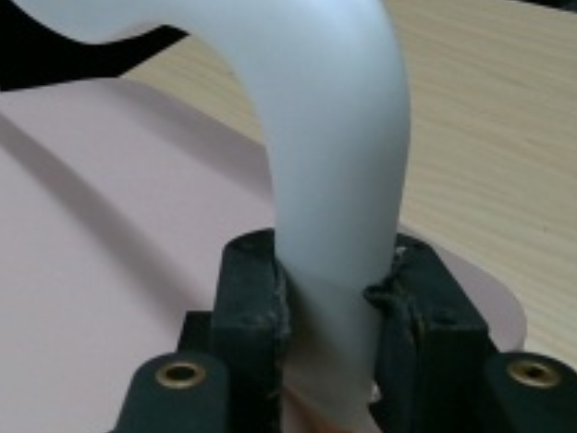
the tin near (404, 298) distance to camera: not in view
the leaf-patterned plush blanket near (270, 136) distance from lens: not in view
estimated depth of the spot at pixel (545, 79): 47.3 centimeters
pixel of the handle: (309, 90)
